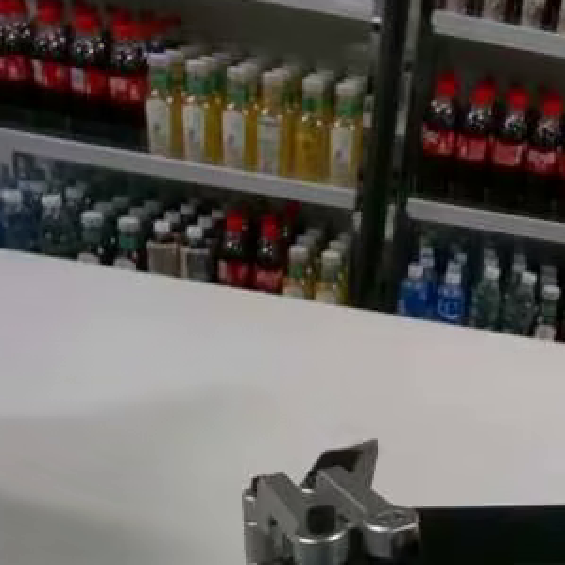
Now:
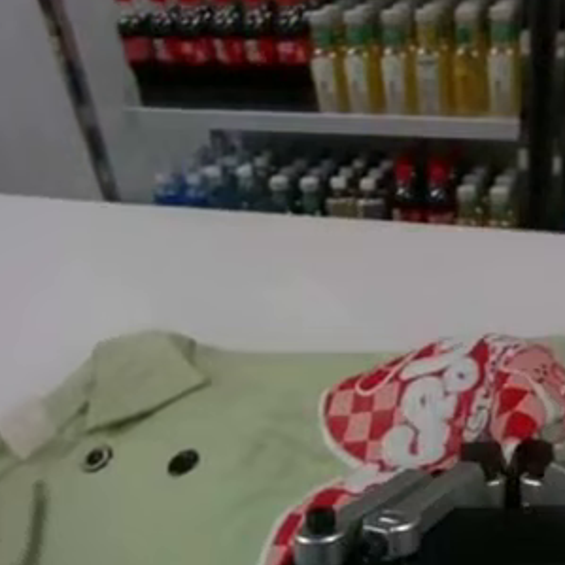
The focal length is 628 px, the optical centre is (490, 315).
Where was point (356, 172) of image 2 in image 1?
[182, 219]
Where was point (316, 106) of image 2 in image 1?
[146, 147]
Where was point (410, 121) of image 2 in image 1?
[246, 177]
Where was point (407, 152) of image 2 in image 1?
[239, 205]
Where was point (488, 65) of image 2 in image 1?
[331, 136]
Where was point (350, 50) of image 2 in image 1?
[190, 98]
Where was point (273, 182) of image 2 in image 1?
[85, 217]
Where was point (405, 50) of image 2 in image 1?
[248, 108]
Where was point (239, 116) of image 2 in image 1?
[51, 142]
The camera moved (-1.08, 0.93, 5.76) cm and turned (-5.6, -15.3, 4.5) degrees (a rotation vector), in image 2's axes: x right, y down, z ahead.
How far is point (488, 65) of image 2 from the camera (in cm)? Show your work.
Same point in image 1: (331, 136)
Lens distortion: small
Corrected for the turn = (331, 136) rotated by (5.6, 15.3, -4.5) degrees = (484, 81)
Parallax in y = 81 - 65 = 16 px
Pixels from centre = 81 - 315 = -234 px
Depth = (focal length * move down - pixels from centre * move ahead) / parallax = (628 * 0.93 - (-234) * 5.76) / 16 = (584.04 - (-1347.84)) / 16 = 1931.88 / 16 = 120.7 cm
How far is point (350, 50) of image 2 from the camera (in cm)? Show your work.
Same point in image 1: (190, 98)
Lens distortion: small
Corrected for the turn = (190, 98) rotated by (5.6, 15.3, -4.5) degrees = (353, 66)
Parallax in y = 66 - 50 = 16 px
Pixels from centre = 66 - 315 = -249 px
Depth = (focal length * move down - pixels from centre * move ahead) / parallax = (628 * 0.93 - (-249) * 5.76) / 16 = (584.04 - (-1434.24)) / 16 = 2018.28 / 16 = 126.1 cm
